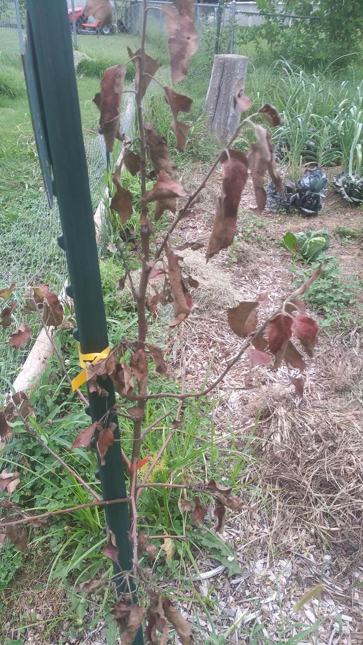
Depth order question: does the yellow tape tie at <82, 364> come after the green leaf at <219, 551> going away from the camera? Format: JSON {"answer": false}
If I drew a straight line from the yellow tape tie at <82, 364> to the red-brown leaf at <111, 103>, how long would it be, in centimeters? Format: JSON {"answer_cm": 30.1}
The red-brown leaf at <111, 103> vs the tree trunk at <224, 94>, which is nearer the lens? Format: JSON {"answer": "red-brown leaf"}
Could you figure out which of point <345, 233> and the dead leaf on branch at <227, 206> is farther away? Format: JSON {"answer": "point <345, 233>"}
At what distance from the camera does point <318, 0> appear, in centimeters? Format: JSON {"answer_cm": 450.9}
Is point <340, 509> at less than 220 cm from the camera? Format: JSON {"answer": true}
